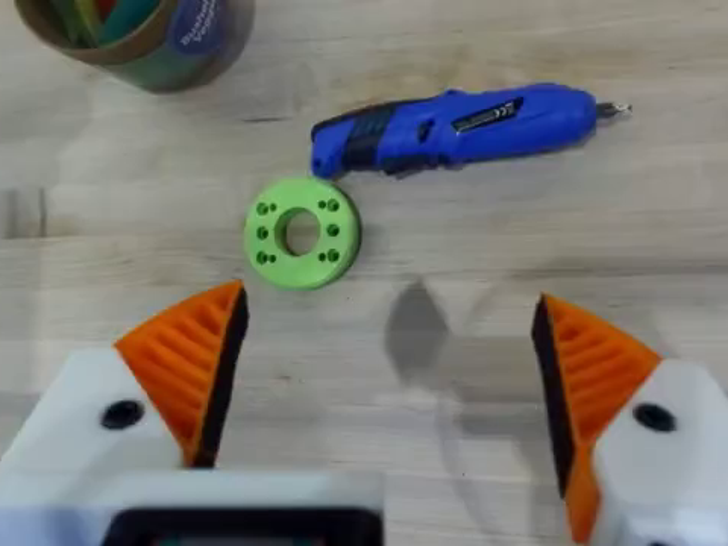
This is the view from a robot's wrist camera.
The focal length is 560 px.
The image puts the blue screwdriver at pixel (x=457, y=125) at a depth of 15.0 inches.
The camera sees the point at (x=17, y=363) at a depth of 19.7 inches.
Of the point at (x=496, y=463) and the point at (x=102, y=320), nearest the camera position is the point at (x=496, y=463).
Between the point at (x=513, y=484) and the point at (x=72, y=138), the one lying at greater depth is the point at (x=72, y=138).
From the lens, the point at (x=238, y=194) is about 18.1 inches away.
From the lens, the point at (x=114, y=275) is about 19.0 inches away.
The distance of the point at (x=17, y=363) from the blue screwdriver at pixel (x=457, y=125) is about 17.0 inches.
